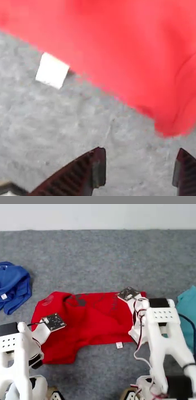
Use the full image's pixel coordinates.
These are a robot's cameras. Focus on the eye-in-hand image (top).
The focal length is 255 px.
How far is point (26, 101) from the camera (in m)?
0.161
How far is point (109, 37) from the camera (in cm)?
13.5
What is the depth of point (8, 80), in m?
0.154
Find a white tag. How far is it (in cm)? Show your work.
Position in the image: (53, 70)
Opposite edges: (39, 65), (66, 76)
Apparent size = sqrt((66 - 39)**2 + (76 - 65)**2) = 29 px
Real size ~ 1.6 cm
Distance from the camera = focal length * real size / apparent size = 255 * 1.6 / 29 = 14.1 cm
